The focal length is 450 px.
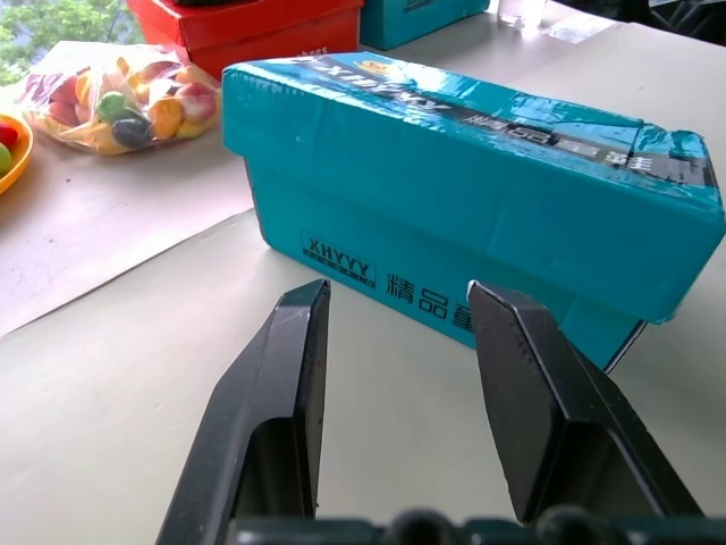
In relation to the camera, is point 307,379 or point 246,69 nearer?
point 307,379

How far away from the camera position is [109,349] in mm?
253

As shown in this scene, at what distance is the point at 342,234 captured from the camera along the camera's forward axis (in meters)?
0.242

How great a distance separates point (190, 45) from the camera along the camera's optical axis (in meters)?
0.415

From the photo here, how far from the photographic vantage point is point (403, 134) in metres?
0.180

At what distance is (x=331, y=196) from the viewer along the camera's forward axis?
0.743 feet

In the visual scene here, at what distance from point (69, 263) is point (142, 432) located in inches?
6.03

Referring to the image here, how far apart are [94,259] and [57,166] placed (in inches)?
5.70

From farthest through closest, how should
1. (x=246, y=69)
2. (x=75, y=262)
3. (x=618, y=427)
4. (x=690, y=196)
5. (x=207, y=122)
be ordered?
(x=207, y=122)
(x=75, y=262)
(x=246, y=69)
(x=690, y=196)
(x=618, y=427)

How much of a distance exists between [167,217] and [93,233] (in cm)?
5.3

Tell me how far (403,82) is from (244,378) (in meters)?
0.198

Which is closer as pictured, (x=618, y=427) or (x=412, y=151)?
(x=618, y=427)

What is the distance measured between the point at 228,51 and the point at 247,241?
0.244 metres

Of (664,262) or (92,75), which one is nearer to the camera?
(664,262)

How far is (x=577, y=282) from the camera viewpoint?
166 mm

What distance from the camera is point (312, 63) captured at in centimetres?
24.0

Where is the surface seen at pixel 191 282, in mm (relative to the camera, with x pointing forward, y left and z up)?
(289, 110, -5)

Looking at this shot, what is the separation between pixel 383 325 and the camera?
0.816 ft

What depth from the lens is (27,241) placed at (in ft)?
1.056

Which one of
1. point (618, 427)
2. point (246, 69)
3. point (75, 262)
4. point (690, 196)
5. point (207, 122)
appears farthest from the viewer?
point (207, 122)

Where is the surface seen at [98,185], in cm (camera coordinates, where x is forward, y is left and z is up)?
(36.8, 21.8, 7.4)

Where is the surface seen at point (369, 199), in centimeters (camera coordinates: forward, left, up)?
(20.6, -0.4, 3.4)

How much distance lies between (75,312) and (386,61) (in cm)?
24.3
